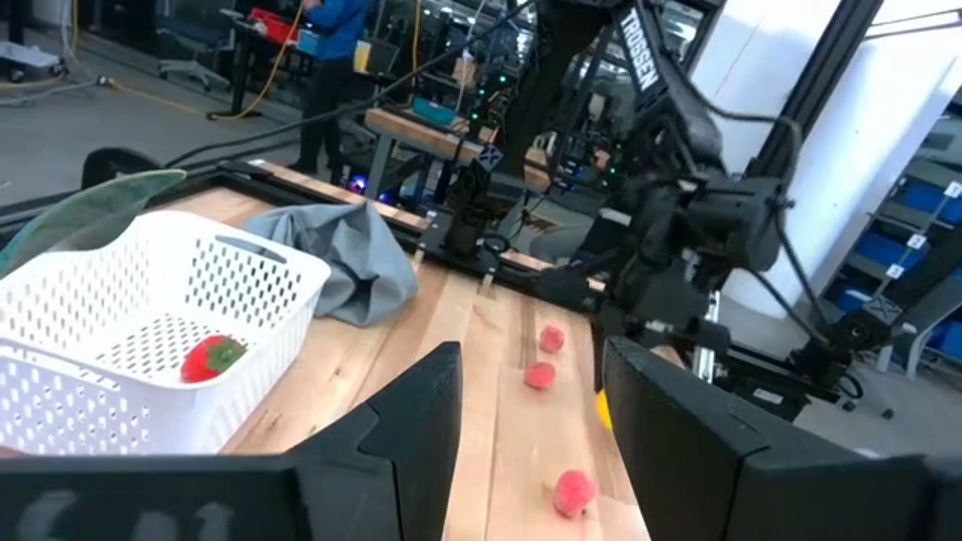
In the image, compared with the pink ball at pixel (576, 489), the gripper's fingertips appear higher.
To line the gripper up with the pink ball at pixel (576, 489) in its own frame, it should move 6 centimeters to the right and 22 centimeters down.
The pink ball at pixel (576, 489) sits 30 centimeters from the gripper's fingertips.
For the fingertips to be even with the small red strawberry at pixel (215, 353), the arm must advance 20 centimeters.
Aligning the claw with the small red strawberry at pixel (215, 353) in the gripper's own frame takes 20 centimeters to the left and 11 centimeters down.
